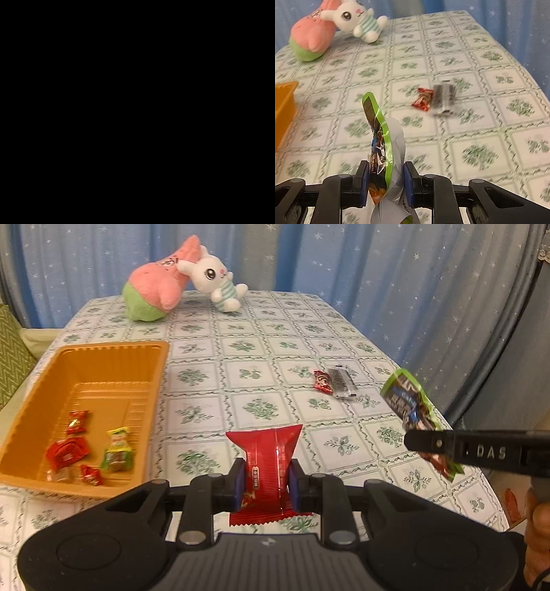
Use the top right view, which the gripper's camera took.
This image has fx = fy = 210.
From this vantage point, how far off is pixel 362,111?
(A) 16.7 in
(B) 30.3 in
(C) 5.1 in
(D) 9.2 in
A
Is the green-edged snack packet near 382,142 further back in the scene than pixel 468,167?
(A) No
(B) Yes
A
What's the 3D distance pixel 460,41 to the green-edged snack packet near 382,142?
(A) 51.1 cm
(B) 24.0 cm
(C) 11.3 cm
A
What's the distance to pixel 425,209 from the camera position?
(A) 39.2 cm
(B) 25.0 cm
B
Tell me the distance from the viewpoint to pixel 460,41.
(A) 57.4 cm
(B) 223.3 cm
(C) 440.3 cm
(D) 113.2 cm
A
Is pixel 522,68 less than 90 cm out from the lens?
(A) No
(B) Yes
B
